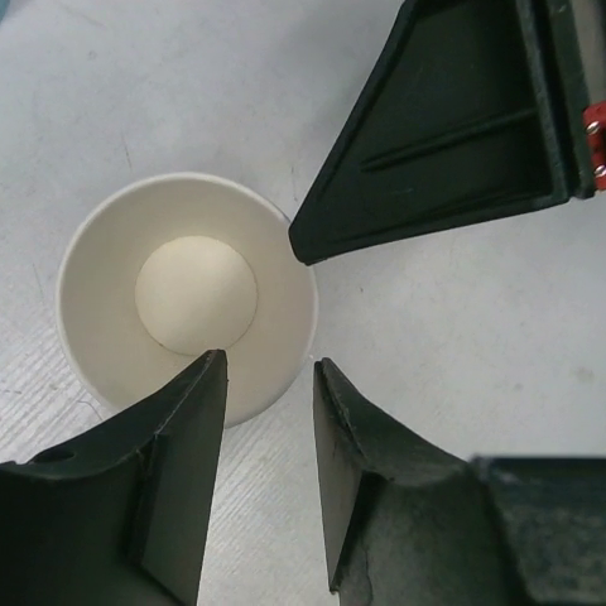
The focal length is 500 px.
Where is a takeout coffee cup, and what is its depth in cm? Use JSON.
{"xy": [182, 268], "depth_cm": 27.7}
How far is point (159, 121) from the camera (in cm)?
28.8
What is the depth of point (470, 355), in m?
0.33
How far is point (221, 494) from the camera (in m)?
0.28
